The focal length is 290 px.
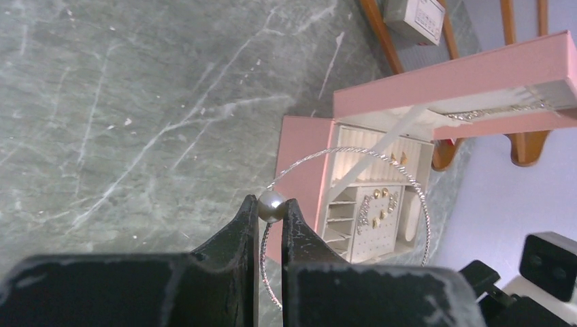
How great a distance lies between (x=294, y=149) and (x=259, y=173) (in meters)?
0.05

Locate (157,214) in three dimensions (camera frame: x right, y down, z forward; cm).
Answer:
(-12.1, 4.6, 27.2)

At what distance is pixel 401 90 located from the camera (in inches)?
9.30

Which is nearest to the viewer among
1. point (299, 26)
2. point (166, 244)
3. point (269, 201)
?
point (269, 201)

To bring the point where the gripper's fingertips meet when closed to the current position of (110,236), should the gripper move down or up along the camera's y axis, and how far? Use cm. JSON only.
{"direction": "down", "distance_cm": 4.3}

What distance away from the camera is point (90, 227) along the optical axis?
0.24 meters

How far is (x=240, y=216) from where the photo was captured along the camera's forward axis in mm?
107

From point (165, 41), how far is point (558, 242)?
363 mm

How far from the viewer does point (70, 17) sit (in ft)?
0.68

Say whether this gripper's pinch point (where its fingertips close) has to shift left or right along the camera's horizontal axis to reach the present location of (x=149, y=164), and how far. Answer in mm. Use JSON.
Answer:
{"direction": "left", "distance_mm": 117}

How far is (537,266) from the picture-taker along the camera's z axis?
0.24 m

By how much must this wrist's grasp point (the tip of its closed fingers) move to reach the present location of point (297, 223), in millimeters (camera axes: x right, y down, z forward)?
(10, 3, -47)

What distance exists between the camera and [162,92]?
0.26 meters

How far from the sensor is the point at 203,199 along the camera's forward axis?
30.0 cm

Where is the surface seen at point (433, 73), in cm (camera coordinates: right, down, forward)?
(10.8, -6.8, 21.7)

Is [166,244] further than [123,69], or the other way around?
[166,244]

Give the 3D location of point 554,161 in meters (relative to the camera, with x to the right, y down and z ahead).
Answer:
(0.654, -0.010, 0.713)

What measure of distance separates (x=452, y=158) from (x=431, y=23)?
0.29 metres

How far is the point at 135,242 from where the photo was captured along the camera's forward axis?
0.866ft

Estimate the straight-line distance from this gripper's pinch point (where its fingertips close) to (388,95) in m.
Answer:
0.15

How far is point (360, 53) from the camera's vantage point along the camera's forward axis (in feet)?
1.38

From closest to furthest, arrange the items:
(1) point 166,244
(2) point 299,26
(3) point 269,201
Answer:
(3) point 269,201
(1) point 166,244
(2) point 299,26

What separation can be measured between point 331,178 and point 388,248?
18.5 cm

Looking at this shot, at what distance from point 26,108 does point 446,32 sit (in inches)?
23.70

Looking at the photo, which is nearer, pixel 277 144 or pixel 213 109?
pixel 213 109

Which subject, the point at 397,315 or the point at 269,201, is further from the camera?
the point at 269,201

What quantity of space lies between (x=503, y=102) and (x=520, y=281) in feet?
0.56
